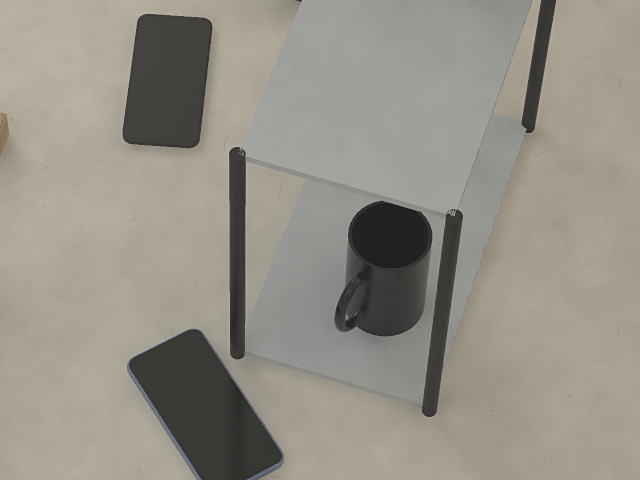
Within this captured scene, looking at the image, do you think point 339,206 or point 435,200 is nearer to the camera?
point 435,200

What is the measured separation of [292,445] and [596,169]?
1.363 ft

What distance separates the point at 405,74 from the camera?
2.11 m

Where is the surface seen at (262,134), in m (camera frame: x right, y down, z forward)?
(-0.046, -0.085, 2.076)

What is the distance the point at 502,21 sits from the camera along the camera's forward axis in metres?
2.14

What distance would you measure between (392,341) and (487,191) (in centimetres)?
18.9

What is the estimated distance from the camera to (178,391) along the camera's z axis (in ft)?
7.55

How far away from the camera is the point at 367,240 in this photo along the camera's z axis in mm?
2325

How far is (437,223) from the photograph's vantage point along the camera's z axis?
2.40 meters

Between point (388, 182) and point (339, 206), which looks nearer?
point (388, 182)

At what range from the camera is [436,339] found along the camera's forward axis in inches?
86.17

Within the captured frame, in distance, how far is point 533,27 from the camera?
254.1cm

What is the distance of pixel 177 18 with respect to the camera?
99.40 inches

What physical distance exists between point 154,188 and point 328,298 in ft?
0.67

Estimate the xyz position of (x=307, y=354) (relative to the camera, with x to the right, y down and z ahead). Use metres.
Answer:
(-0.011, 0.103, 2.326)

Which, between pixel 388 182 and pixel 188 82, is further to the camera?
pixel 188 82

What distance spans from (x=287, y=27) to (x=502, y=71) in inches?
18.13

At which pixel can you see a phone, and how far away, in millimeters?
(204,410), 2291 millimeters
